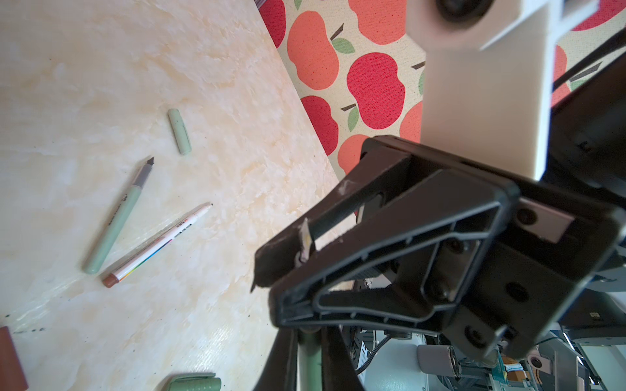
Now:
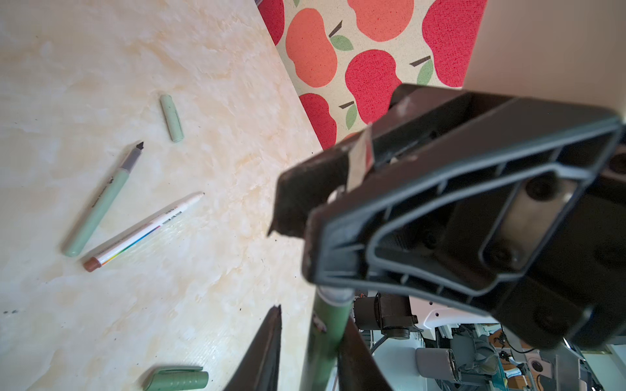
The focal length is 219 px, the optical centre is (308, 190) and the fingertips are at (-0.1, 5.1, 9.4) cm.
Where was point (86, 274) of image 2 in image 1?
[105, 289]
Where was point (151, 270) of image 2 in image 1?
[164, 282]
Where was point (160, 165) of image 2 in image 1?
[170, 178]
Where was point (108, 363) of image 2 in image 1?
[128, 373]
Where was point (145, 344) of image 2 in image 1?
[161, 354]
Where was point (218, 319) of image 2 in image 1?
[229, 326]
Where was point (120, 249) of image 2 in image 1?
[136, 264]
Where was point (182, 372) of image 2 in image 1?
[196, 379]
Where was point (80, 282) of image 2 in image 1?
[100, 298]
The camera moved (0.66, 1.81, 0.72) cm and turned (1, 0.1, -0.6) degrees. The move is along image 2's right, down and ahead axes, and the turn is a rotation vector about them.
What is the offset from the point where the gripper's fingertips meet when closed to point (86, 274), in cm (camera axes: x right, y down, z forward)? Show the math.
In image 1: (105, 289)
Lens distortion: small
Corrected for the turn = (105, 289) rotated by (-1, -0.1, 0.6) degrees = (102, 292)
Disparity in y = 292 - 274 = 18 px
Pixels from centre = 292 - 190 = 102 px
Depth = (focal length * move down - pixels from centre * move ahead) / disparity = (219 * 1.81 - 102 * 0.72) / 18 = (396.39 - 73.44) / 18 = 322.95 / 18 = 17.9 cm
Right of the camera ≈ -18.2 cm
Down from the camera ≈ 6.4 cm
Offset = (right, down, depth) - fingertips = (-18.2, 6.4, 17.9) - (-0.1, 5.1, 9.4) = (-18.1, 1.3, 8.5) cm
Between the fingers? no
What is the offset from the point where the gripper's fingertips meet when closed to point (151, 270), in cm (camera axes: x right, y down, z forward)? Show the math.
In image 1: (164, 282)
Lens distortion: small
Corrected for the turn = (164, 282) rotated by (-1, -0.1, 0.6) degrees = (161, 285)
Disparity in y = 285 - 270 = 15 px
Pixels from centre = 285 - 190 = 95 px
Depth = (focal length * move down - pixels from centre * move ahead) / disparity = (219 * 1.81 - 95 * 0.72) / 15 = (396.39 - 68.4) / 15 = 327.99 / 15 = 21.9 cm
Right of the camera ≈ -15.7 cm
Down from the camera ≈ 7.5 cm
Offset = (right, down, depth) - fingertips = (-15.7, 7.5, 21.9) - (-0.1, 5.1, 9.4) = (-15.6, 2.4, 12.5) cm
Between the fingers? no
